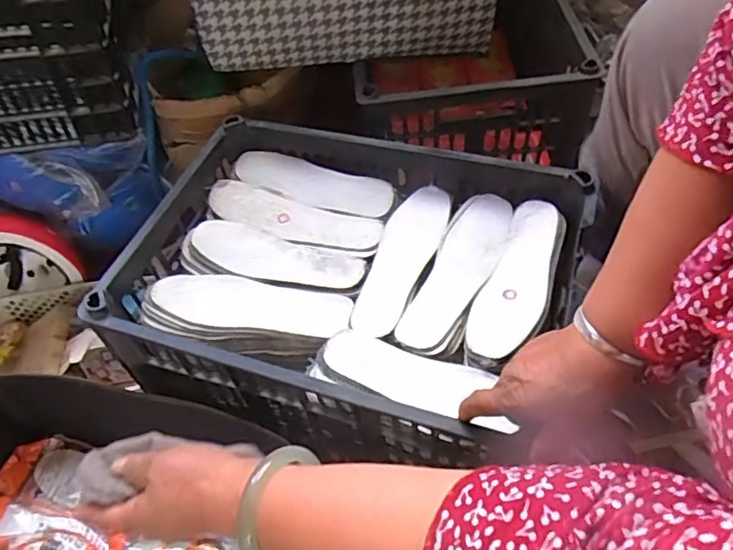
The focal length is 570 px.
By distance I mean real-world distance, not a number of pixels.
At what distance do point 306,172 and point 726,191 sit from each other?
1.753ft

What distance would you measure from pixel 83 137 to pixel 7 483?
463 millimetres

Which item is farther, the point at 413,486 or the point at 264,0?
the point at 264,0

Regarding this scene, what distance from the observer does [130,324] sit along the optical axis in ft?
1.872

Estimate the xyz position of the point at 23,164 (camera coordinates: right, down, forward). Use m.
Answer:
(-0.488, -0.158, 0.808)

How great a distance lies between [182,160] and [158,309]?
33.9 centimetres

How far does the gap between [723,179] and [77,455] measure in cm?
78.9

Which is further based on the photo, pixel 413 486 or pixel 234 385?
pixel 234 385

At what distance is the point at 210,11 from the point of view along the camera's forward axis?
29.87 inches

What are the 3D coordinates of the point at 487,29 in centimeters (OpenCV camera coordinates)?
(17.2, -35.1, 81.2)

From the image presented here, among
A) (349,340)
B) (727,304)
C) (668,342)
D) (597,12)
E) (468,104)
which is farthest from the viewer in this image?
(597,12)

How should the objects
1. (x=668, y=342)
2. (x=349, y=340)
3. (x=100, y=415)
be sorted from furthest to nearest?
(x=100, y=415) > (x=349, y=340) > (x=668, y=342)

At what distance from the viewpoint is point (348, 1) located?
0.749m

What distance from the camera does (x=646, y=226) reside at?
372mm

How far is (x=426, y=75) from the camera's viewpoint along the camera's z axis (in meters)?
1.101

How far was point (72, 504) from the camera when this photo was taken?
72.2 cm

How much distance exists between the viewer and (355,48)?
2.667 feet

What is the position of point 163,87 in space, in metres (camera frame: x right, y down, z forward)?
(-0.386, -0.355, 1.079)

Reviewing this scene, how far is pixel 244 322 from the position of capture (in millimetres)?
644

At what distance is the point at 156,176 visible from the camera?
34.99 inches

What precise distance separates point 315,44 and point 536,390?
0.594m

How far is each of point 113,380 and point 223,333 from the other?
0.271 metres
